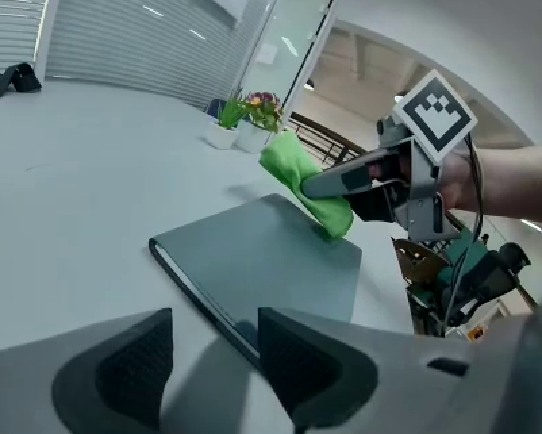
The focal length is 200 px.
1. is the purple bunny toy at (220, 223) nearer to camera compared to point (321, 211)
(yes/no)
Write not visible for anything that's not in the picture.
not visible
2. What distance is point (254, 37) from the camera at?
101.7 centimetres
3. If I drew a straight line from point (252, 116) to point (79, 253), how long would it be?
43.7 centimetres
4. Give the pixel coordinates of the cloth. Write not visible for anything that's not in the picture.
(296, 169)
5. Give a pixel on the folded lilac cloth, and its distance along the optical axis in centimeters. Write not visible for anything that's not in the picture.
not visible
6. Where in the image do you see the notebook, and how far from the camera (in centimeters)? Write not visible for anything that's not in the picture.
(268, 261), 16.6 centimetres
